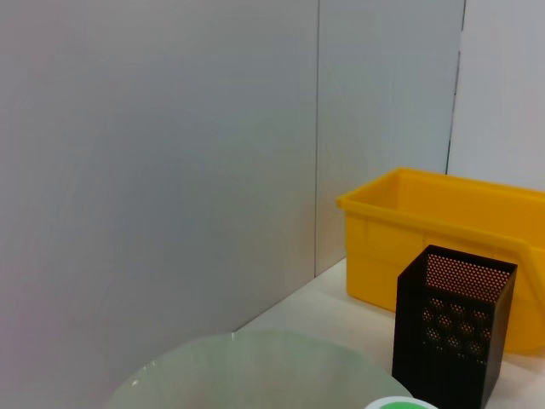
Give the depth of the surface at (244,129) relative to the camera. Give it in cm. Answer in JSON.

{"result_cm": 47.2}

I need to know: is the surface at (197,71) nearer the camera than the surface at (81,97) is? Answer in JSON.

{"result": false}

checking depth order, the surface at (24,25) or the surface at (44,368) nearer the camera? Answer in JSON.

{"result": "surface at (24,25)"}

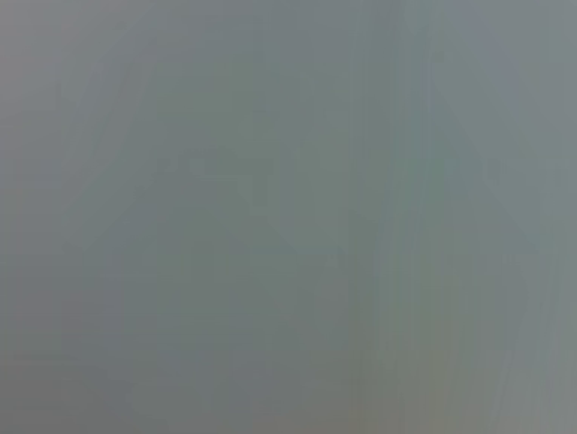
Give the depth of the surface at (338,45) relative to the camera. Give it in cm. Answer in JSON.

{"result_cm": 46.8}

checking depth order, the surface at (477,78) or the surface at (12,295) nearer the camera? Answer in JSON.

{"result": "surface at (12,295)"}

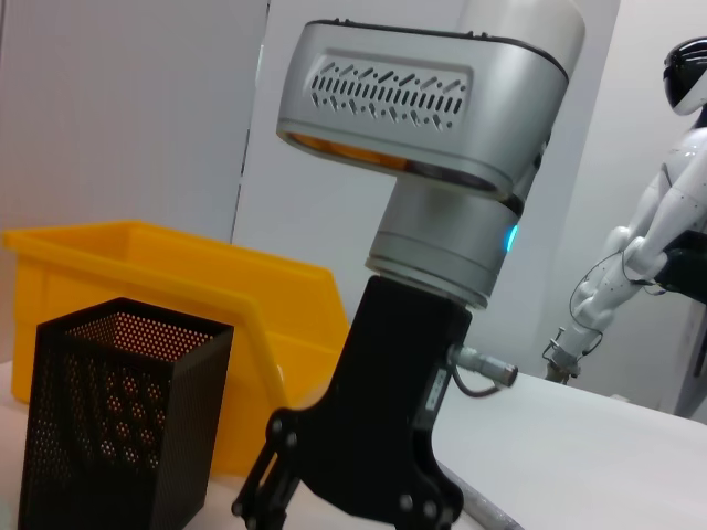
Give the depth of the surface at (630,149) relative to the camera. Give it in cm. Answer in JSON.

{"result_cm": 232.1}

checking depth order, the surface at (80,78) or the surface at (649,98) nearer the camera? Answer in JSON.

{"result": "surface at (80,78)"}

